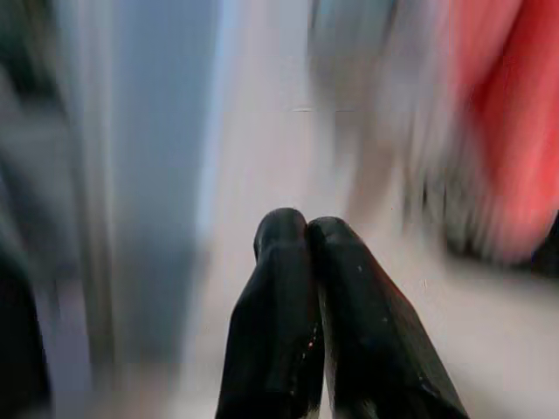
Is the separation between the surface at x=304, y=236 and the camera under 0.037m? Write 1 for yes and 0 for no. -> 0
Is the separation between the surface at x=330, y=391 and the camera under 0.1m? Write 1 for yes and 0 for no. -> 1
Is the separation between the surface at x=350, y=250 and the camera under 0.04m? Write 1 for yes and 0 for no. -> 0
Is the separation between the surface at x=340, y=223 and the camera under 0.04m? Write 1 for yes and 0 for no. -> 0
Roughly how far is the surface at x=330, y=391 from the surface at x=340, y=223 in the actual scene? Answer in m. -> 0.040m
